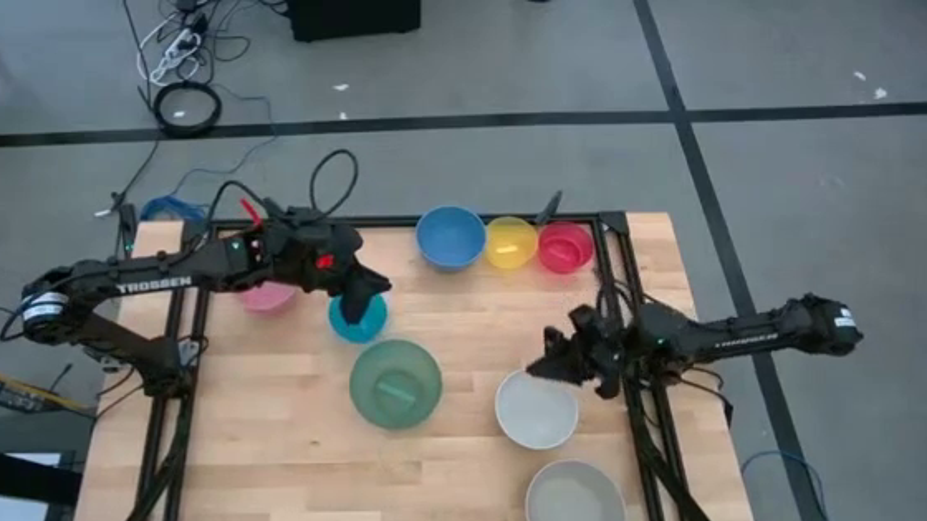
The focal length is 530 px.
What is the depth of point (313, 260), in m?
0.788
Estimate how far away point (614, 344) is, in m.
0.839
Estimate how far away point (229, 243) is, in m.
0.733
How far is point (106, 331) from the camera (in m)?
0.783
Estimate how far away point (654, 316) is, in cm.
78.5
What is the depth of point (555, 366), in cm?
82.7
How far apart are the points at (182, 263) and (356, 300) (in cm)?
24.0
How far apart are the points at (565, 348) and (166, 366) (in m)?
0.670
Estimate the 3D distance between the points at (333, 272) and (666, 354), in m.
0.533
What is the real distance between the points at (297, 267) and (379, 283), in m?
0.142
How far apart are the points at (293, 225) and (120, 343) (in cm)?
34.5
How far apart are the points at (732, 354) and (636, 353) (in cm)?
18.7
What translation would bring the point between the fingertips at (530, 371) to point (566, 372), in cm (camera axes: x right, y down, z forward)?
5.7, 0.2, -0.5
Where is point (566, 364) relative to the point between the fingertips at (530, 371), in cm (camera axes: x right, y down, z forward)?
5.5, -1.2, -0.9
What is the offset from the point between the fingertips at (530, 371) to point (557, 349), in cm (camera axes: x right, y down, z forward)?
4.7, -3.3, 1.6
